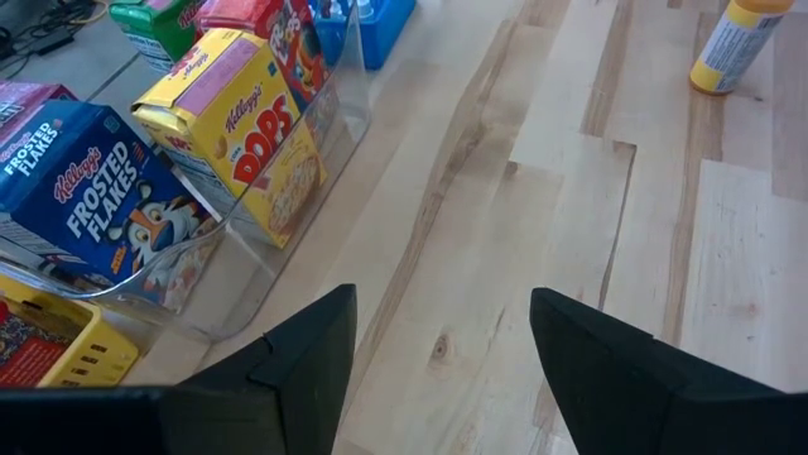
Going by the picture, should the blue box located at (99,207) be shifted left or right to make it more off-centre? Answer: Left
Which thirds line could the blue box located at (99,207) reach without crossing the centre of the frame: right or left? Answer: Left
